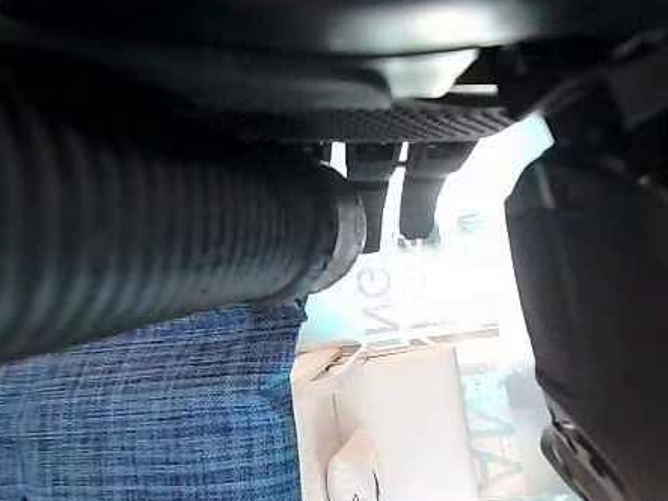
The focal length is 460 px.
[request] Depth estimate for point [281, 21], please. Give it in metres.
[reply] About 0.045m
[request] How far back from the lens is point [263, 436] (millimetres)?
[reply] About 133mm
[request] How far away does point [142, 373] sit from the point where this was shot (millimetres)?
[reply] About 149mm
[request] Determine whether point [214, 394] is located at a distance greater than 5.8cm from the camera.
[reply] Yes
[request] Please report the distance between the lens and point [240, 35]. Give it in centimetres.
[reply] About 4.7cm
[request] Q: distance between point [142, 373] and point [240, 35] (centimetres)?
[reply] About 13.0cm
